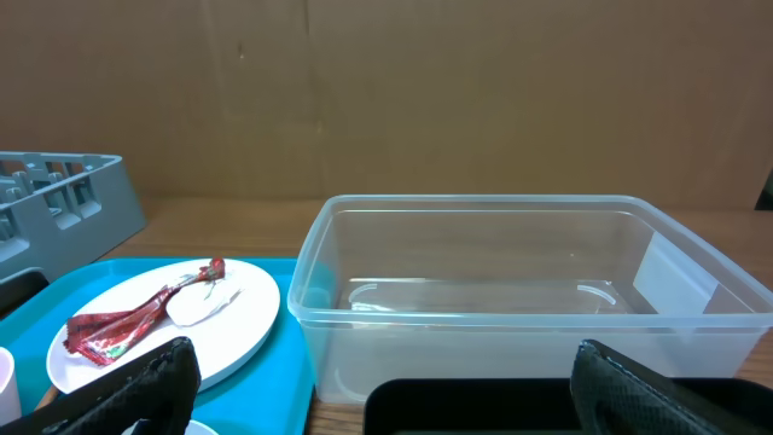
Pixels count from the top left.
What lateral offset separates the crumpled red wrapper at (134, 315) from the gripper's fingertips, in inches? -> Left: 8.8in
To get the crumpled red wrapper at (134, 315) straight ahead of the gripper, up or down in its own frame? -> Down
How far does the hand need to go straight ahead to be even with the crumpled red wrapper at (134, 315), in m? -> ~0.206m
